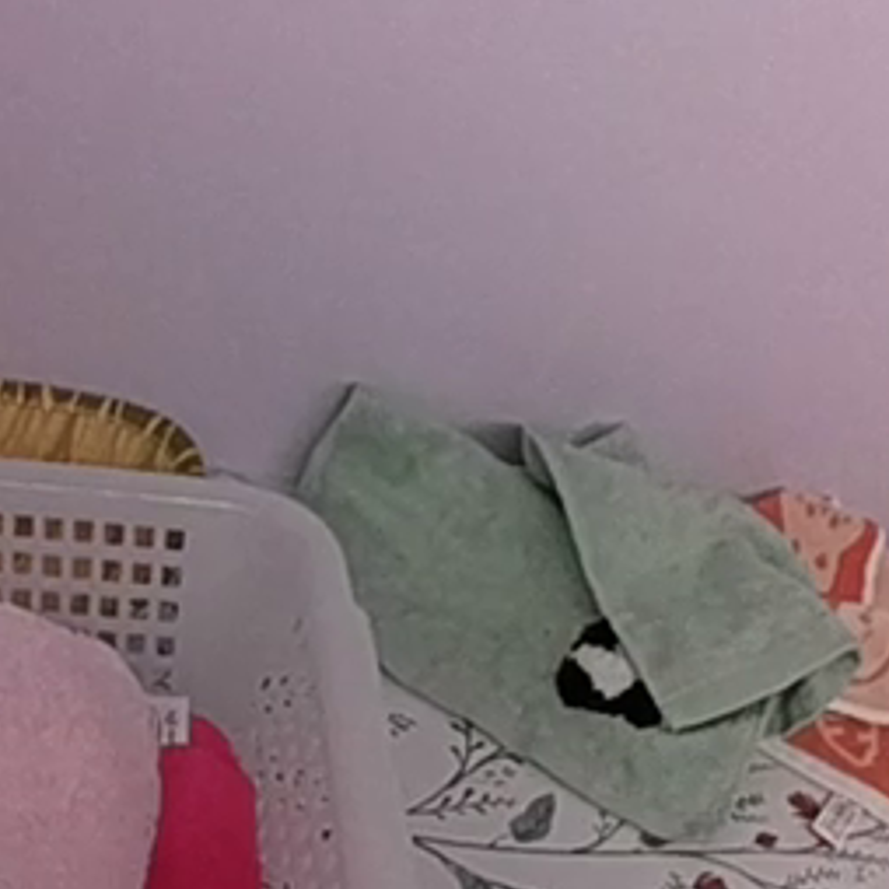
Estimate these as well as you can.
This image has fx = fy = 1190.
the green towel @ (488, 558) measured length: 255 mm
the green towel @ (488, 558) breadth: 139 mm
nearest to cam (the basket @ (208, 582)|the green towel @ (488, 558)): The basket
